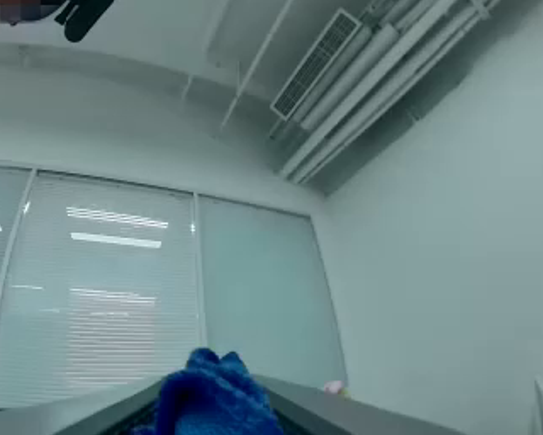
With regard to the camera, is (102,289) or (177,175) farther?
(177,175)

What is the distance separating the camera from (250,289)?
62.96 inches

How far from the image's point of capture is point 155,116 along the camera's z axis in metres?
1.89

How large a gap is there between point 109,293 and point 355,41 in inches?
82.82

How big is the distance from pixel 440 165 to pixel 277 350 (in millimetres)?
1622

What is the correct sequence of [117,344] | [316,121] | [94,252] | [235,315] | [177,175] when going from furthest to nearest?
[316,121] > [177,175] > [235,315] > [94,252] > [117,344]

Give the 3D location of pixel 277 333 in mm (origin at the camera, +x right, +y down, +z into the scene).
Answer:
(57, 737, 1546)

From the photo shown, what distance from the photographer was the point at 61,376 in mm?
755

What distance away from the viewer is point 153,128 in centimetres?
181.7

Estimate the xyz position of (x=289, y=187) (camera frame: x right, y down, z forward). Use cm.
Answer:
(16.3, -26.9, 236.1)

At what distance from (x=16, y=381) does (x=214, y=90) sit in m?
2.54

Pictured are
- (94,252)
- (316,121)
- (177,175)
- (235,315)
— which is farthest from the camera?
(316,121)

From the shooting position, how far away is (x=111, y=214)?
4.271 ft

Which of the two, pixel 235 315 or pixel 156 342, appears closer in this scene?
pixel 156 342

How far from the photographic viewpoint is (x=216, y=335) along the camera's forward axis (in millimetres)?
1311

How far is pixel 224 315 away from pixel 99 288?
0.72m

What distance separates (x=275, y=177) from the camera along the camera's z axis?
232.9cm

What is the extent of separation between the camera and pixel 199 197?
174.4 centimetres

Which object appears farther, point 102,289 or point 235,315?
point 235,315

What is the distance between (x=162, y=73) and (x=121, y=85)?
1.207ft

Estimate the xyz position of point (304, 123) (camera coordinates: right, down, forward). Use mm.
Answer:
(272, -743, 2037)

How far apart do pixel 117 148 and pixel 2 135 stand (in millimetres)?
802

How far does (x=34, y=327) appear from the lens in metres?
0.78
